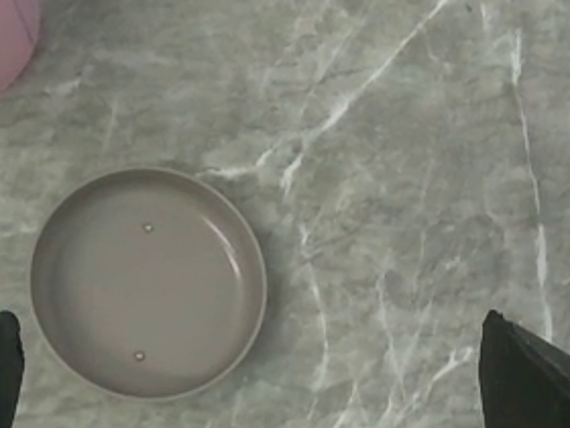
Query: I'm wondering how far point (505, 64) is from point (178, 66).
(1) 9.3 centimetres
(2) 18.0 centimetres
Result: 2
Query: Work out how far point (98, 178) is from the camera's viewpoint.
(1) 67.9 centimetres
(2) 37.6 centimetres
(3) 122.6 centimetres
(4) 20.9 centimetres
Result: 2
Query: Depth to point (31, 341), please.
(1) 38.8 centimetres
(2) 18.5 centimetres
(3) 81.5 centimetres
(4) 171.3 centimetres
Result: 1
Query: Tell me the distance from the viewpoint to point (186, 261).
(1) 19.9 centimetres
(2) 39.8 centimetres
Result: 2
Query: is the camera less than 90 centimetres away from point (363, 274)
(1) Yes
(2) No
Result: 1
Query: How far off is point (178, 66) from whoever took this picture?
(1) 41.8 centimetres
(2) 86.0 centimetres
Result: 1
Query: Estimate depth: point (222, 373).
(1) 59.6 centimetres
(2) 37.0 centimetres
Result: 2
